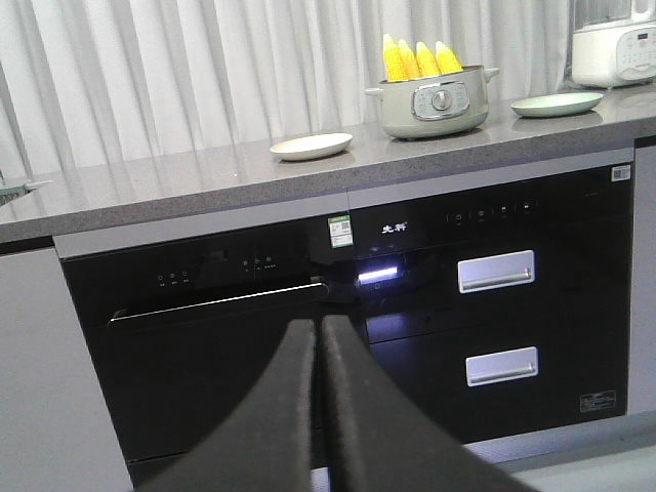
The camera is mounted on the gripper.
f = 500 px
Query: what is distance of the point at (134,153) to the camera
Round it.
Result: Estimated at 1.6 metres.
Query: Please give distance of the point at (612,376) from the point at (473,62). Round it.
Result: Around 1.0 metres, point to point.
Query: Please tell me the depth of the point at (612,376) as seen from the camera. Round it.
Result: The depth is 1.2 metres.
